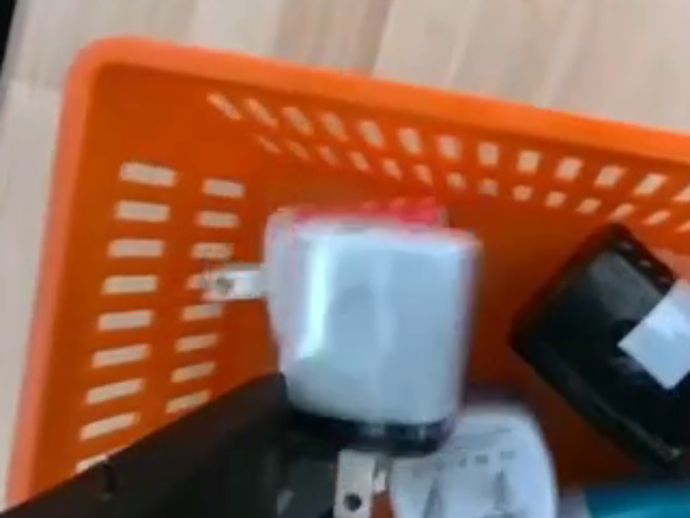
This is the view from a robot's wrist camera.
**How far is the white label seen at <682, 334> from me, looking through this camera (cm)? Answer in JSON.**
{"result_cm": 11.5}

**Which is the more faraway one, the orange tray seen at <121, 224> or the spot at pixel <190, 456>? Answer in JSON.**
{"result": "orange tray seen at <121, 224>"}

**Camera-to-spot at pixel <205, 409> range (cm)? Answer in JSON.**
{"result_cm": 9.2}

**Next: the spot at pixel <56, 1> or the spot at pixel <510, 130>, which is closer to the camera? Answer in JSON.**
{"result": "spot at pixel <510, 130>"}

